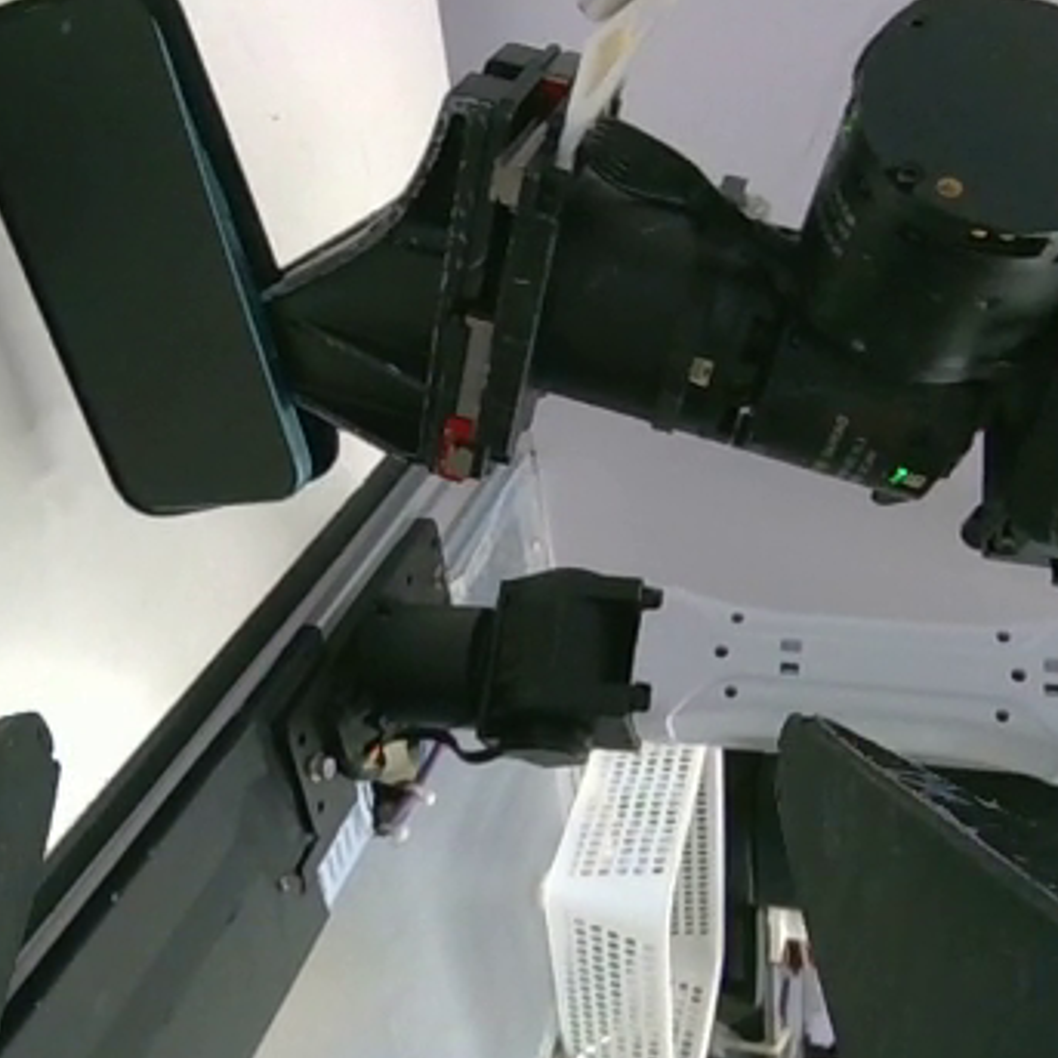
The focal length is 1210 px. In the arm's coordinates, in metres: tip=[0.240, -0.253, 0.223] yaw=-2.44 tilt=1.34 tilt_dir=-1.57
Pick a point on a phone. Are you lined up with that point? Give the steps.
Phone: pixel (87, 103)
Going straight down, the gripper lands: left of the image
Error right in the image ≈ 0.129 m
Error up in the image ≈ 0.137 m
Image right, in the arm's axes = (cos(yaw), sin(yaw)) = (cos(-2.44), sin(-2.44)) = (-0.764, -0.645)
Image up, in the arm's axes = (-sin(yaw), cos(yaw)) = (0.645, -0.764)
Move = error right × image right + error up × image up = 0.129 × (-0.764, -0.645) + 0.137 × (0.645, -0.764) = (-0.010, -0.188) m
Goal = tip + move = (0.240, -0.253) + (-0.010, -0.188) = (0.230, -0.441) m
Length of the move = √((-0.010)² + (-0.188)²) = 0.188 m
Lined up (within 0.02 m)? 0.188 ≥ 0.02, so no
